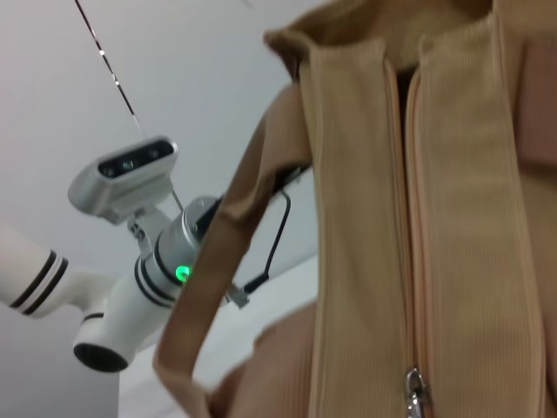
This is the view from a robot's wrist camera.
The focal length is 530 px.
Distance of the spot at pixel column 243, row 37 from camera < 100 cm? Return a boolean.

true

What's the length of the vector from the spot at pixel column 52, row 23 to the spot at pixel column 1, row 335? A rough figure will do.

47 cm

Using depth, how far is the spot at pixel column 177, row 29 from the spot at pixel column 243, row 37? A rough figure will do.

10 cm

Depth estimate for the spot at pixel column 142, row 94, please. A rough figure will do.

81 cm

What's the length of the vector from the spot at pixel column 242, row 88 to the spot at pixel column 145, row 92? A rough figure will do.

15 cm

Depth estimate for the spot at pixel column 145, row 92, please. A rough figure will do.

81 cm

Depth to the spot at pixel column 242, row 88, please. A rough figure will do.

86 cm

